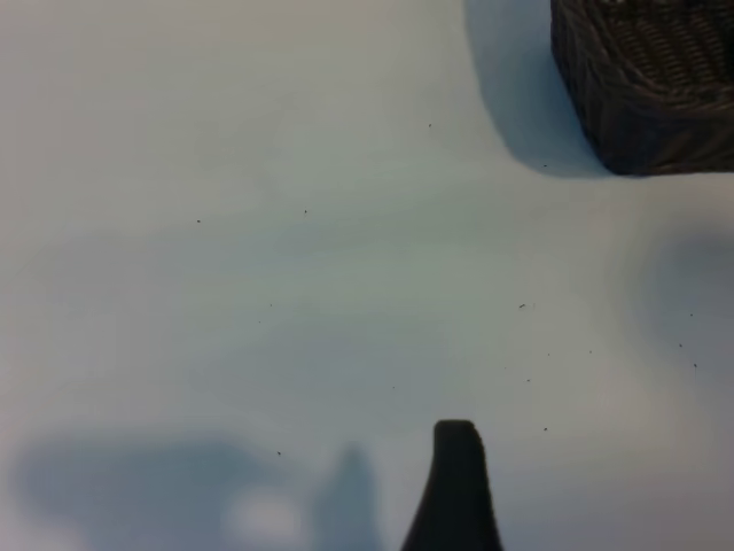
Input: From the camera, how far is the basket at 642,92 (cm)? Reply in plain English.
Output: 32.2 cm or so.
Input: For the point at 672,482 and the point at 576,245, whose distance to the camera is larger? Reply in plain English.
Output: The point at 576,245, I'd say.
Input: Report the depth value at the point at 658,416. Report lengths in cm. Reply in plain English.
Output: 31.7 cm from the camera.
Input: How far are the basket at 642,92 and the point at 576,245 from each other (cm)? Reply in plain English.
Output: Around 9.6 cm, point to point.
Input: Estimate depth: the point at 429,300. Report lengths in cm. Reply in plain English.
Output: Depth: 34.6 cm.
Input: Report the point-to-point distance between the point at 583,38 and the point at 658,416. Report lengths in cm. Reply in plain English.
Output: Around 22.3 cm.
